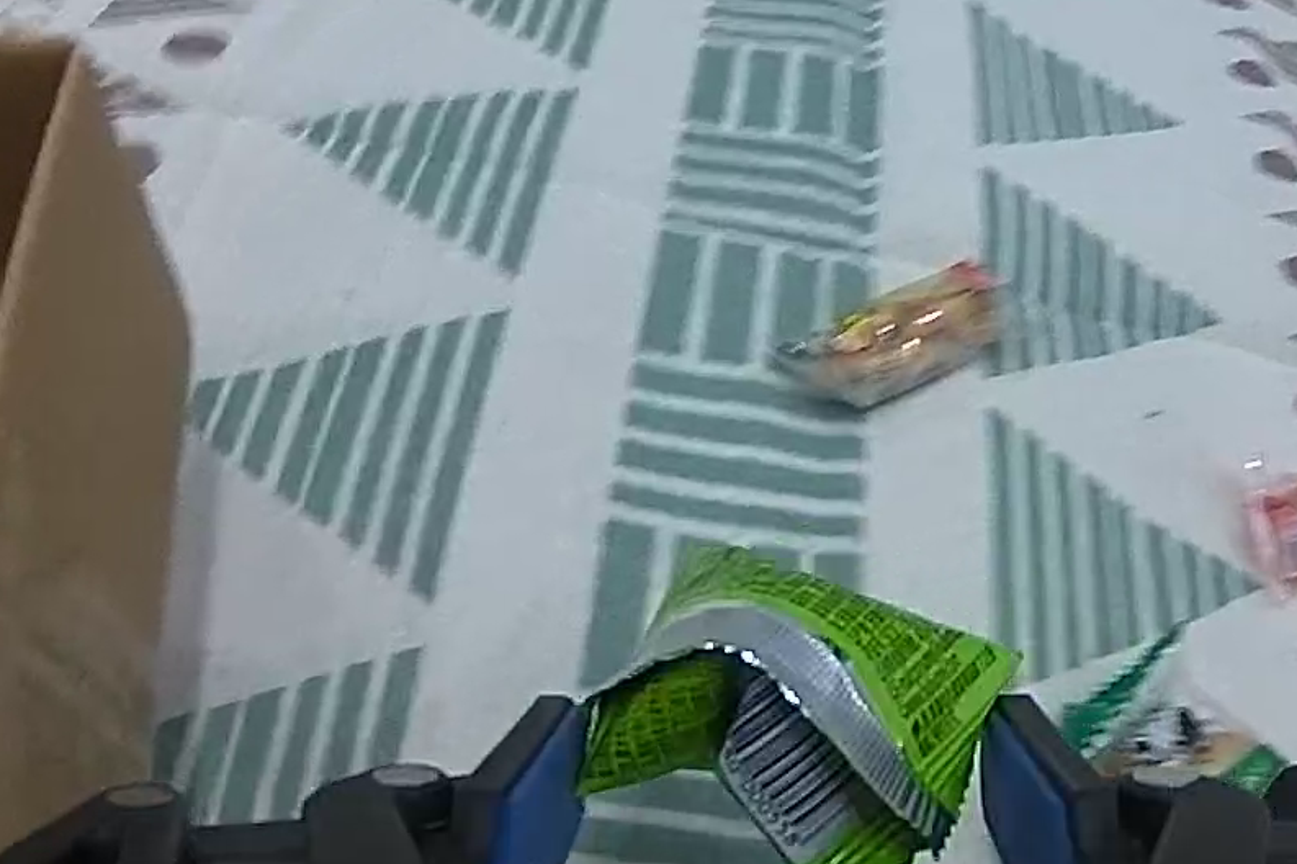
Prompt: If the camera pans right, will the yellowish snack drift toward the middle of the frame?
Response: yes

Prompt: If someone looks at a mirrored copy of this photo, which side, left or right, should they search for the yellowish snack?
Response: left

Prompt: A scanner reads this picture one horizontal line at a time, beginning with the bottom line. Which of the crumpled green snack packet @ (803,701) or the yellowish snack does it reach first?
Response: the crumpled green snack packet

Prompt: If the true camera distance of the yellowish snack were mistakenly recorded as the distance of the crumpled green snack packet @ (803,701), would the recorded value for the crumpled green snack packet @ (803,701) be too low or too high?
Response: too high

